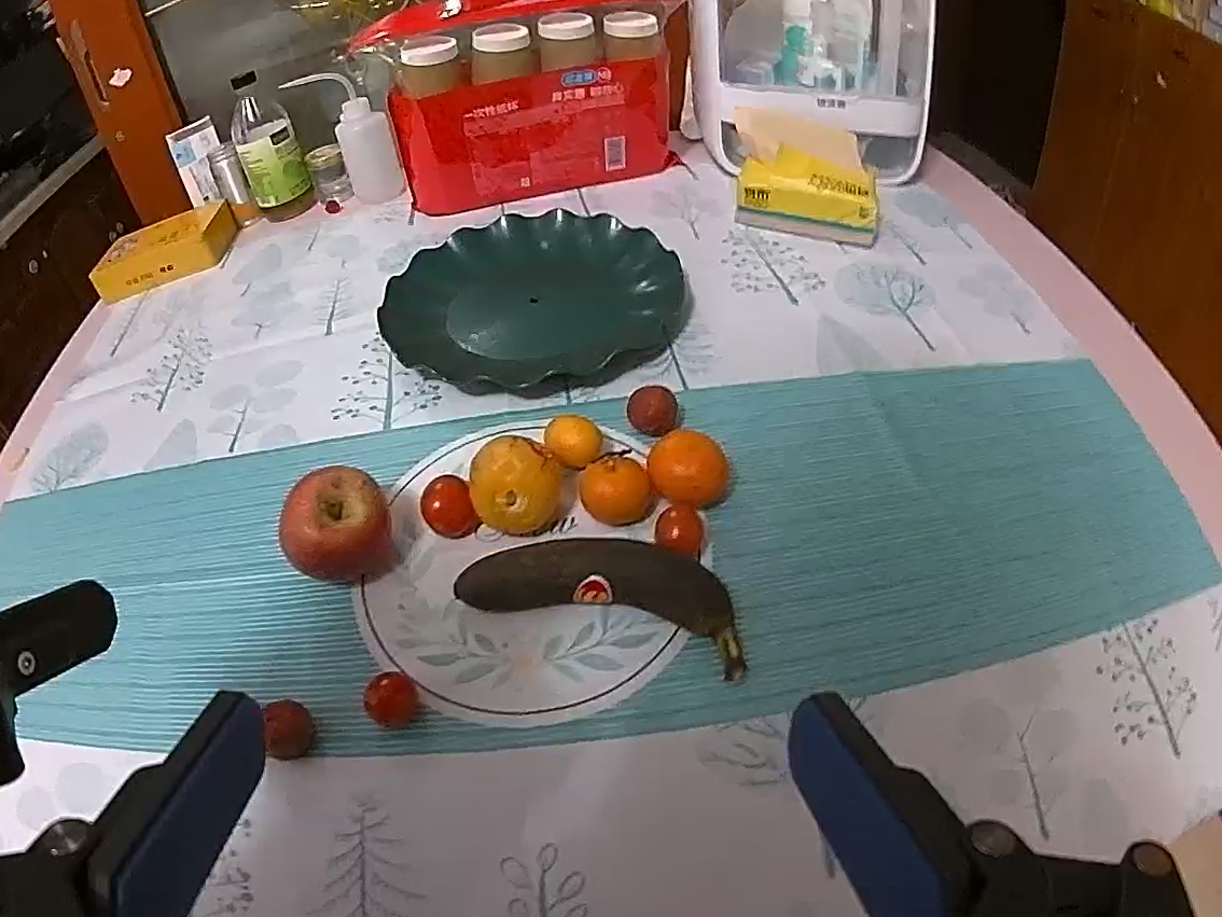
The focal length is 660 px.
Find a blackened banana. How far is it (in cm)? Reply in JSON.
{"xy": [647, 577], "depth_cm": 32.4}
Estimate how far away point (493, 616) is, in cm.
35.3
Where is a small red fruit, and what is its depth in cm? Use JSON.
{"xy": [390, 698], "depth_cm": 30.9}
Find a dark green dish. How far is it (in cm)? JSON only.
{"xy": [522, 300], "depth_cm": 52.3}
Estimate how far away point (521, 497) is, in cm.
35.5
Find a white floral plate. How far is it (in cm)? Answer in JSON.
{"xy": [557, 664], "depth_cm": 33.0}
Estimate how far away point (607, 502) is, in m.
0.361
